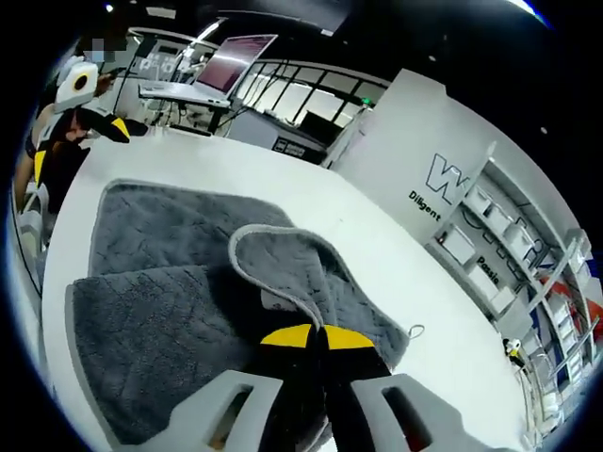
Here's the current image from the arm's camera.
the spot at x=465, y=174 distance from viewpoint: 193 cm
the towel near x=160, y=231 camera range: 18 cm
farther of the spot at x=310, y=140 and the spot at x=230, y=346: the spot at x=310, y=140
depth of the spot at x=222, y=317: 14 cm
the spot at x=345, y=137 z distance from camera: 241 cm
